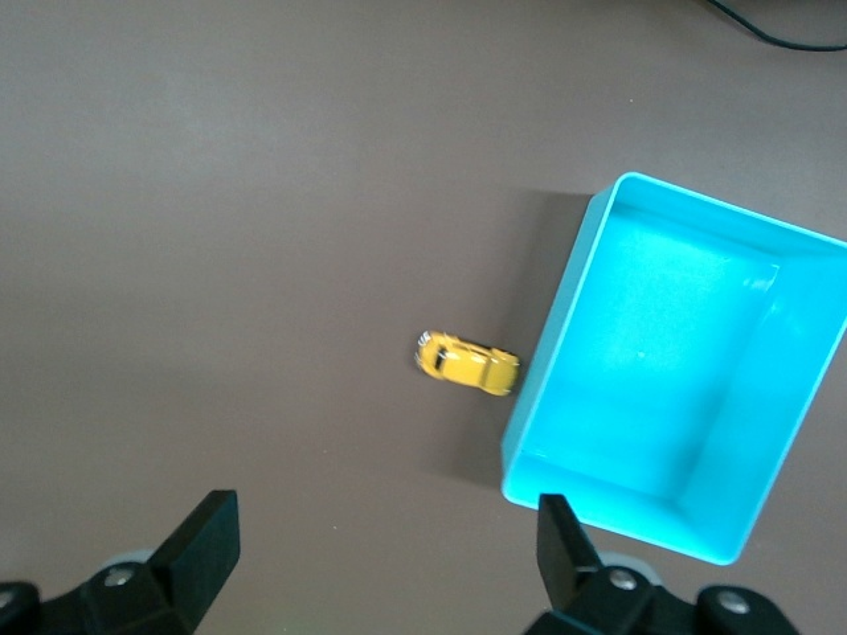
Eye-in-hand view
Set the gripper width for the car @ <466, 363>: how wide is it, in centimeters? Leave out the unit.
4.5
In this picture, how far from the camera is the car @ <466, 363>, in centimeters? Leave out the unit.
54.1
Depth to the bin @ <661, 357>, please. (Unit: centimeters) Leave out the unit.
55.8
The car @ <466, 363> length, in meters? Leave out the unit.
0.111
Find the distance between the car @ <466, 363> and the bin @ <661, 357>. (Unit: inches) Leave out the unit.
8.5
